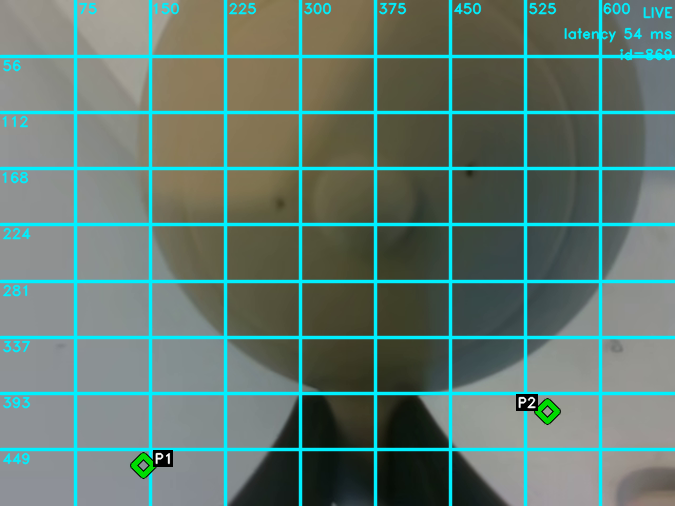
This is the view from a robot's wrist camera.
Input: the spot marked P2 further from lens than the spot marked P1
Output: nope
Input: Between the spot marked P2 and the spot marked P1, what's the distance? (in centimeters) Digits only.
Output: 24
